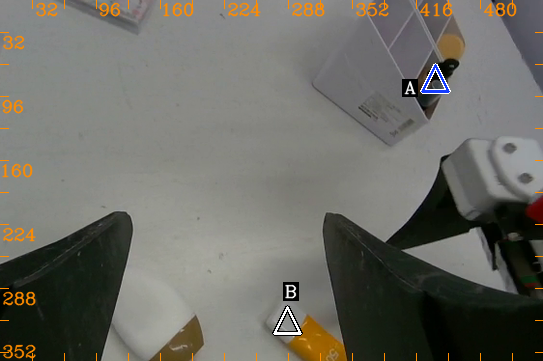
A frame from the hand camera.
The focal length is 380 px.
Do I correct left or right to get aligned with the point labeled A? right
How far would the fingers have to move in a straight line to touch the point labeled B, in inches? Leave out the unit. 9.9
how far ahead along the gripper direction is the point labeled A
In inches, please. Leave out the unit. 12.5
